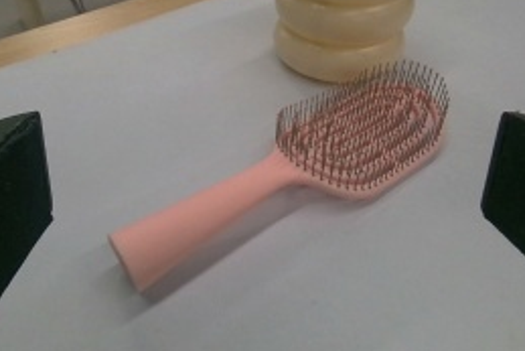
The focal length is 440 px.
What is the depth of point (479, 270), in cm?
21.6
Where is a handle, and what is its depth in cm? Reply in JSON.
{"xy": [155, 244], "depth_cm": 20.3}
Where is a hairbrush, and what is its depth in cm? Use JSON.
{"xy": [359, 134], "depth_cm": 27.9}
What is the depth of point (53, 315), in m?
0.207
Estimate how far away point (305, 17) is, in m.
0.321
